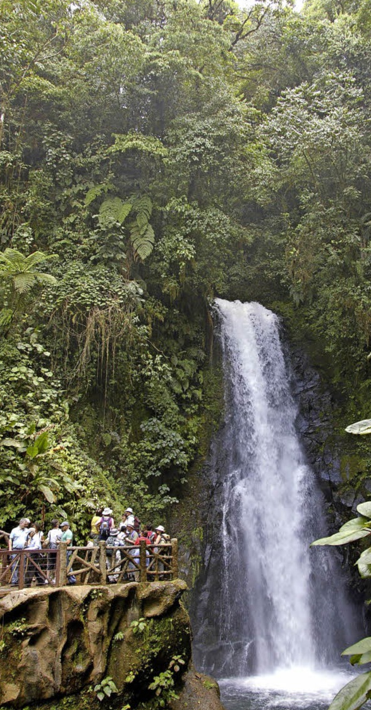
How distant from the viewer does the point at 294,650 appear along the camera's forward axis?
493 inches

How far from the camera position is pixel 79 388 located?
532 inches

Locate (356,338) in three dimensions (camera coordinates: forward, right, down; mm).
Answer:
(16184, 5291, -499)

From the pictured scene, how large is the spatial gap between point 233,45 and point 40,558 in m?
22.9

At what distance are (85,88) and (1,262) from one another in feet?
23.3

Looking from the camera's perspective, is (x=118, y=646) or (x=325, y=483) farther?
(x=325, y=483)

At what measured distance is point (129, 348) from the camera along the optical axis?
560 inches

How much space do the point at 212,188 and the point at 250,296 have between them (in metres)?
4.74

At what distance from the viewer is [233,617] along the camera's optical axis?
42.3 feet

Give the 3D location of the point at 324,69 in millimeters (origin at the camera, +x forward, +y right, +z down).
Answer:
(19805, 5282, -10844)

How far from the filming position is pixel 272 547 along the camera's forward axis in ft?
45.4

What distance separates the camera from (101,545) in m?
8.44

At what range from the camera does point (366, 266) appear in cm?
1561

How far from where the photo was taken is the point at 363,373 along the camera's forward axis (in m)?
16.3

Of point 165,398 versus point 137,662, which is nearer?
point 137,662

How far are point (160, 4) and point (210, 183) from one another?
7650 millimetres

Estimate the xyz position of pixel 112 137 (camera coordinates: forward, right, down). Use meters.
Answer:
(17.68, -2.48, -7.41)

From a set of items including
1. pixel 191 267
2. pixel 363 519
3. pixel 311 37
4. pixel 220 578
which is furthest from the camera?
pixel 311 37

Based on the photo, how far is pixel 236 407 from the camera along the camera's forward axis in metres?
16.3

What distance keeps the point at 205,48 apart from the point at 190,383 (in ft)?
37.6

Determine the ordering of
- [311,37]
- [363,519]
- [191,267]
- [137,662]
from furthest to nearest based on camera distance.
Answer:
[311,37], [191,267], [137,662], [363,519]

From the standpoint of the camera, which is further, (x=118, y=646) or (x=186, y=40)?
(x=186, y=40)

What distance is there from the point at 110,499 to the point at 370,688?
10259 mm
